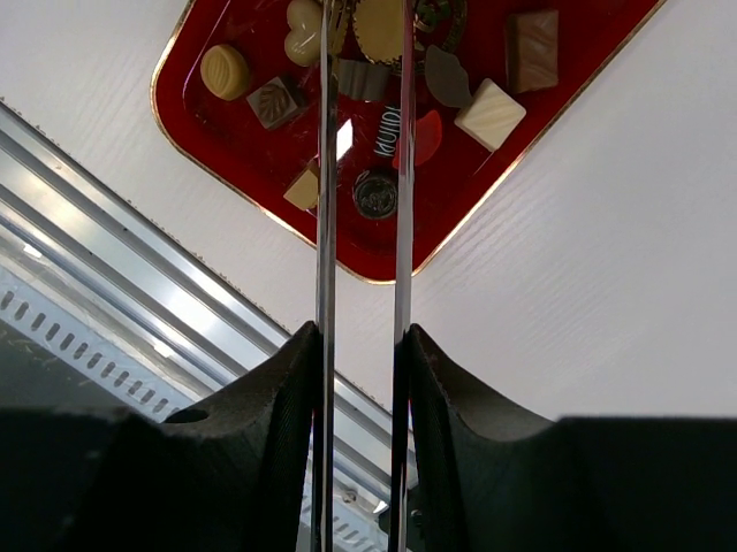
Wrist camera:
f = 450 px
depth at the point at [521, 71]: 20.9cm
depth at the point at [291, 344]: 11.7cm
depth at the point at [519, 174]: 24.5cm
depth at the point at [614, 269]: 26.5cm
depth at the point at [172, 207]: 26.4cm
